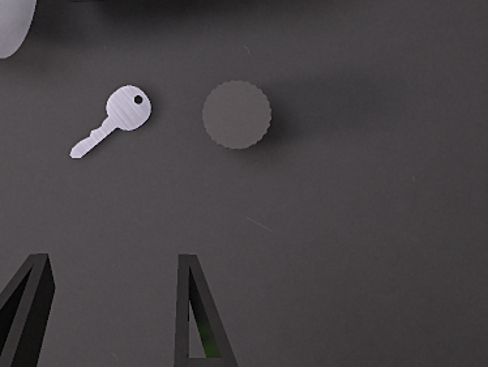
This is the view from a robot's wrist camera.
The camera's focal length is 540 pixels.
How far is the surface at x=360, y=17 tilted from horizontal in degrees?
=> 0 degrees.
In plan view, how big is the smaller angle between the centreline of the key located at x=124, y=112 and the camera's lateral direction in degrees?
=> 40 degrees.
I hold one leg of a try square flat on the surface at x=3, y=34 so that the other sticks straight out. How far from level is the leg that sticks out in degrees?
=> 0 degrees.
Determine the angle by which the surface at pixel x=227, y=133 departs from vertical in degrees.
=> 90 degrees.
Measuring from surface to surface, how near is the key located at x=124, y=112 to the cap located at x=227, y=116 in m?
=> 0.024 meters.
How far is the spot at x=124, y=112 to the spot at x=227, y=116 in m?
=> 0.053 meters.
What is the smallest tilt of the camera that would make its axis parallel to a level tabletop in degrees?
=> 86 degrees.
